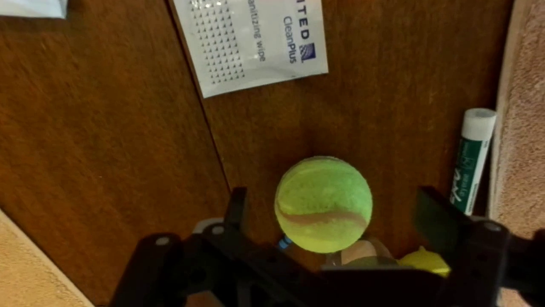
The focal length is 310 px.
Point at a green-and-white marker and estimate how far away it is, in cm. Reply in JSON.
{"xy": [470, 162], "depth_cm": 22.2}
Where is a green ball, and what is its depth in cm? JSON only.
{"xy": [323, 204], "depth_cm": 18.4}
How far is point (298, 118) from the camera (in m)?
0.212
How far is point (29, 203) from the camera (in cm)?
22.8
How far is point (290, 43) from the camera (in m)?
0.186
